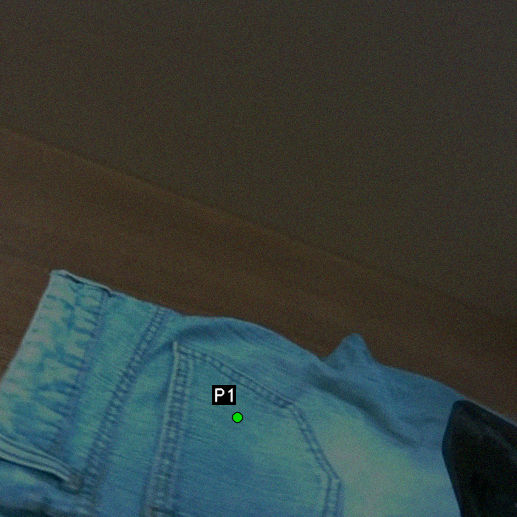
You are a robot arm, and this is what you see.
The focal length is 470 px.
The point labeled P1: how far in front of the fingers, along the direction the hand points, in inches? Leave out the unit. 7.1
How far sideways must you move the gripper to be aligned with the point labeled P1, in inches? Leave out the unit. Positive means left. -0.4
